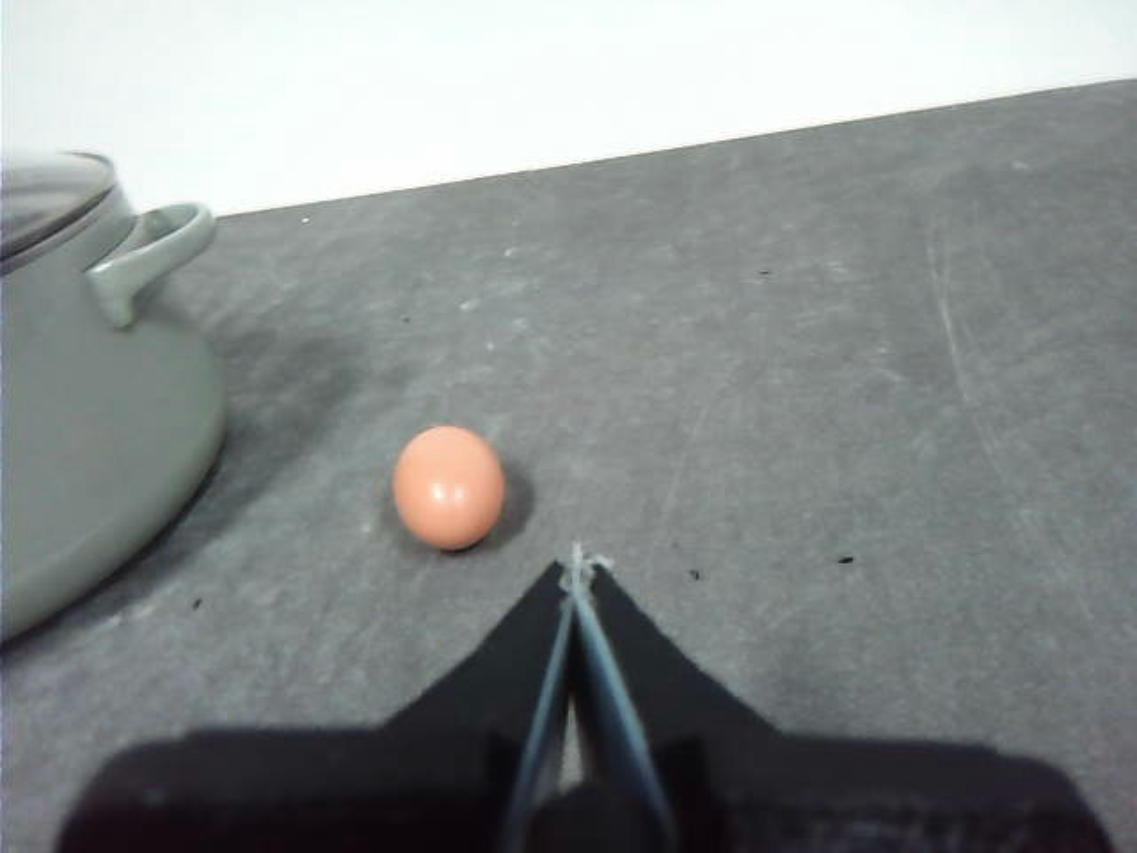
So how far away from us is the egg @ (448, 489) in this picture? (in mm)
296

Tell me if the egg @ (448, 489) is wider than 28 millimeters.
Yes.

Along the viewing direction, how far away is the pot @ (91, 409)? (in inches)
11.7

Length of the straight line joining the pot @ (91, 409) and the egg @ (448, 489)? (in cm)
13.5

